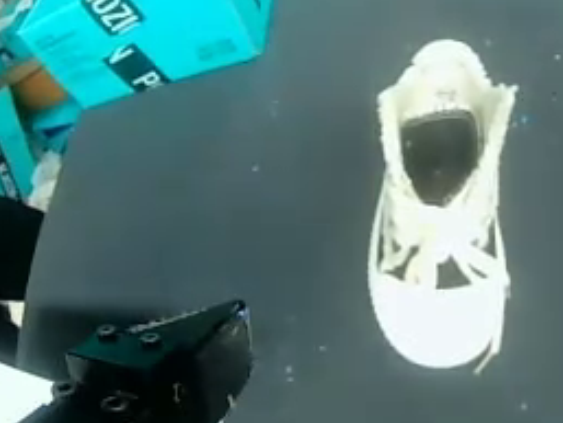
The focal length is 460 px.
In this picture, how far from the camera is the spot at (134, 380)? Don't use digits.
Seventy-nine millimetres.

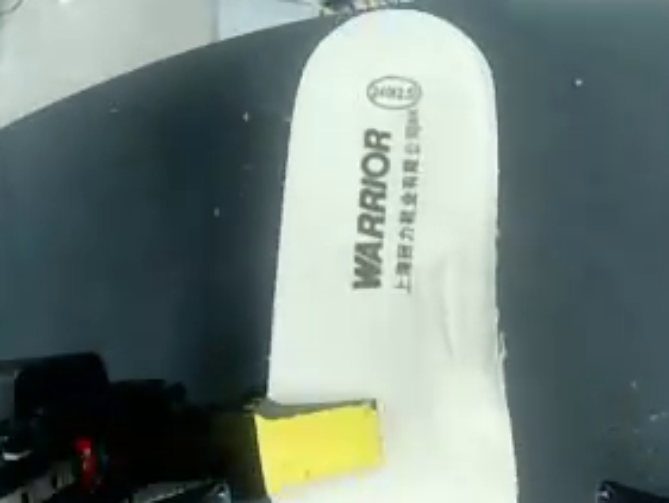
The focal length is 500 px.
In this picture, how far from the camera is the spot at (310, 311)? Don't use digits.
One hundred fifty-five millimetres.

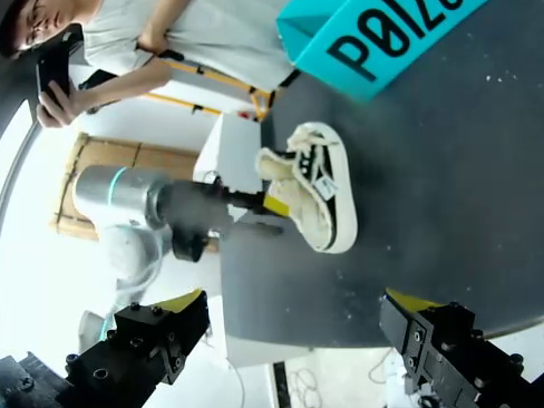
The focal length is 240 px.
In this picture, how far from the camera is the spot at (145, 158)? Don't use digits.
One thousand six hundred fifty millimetres.

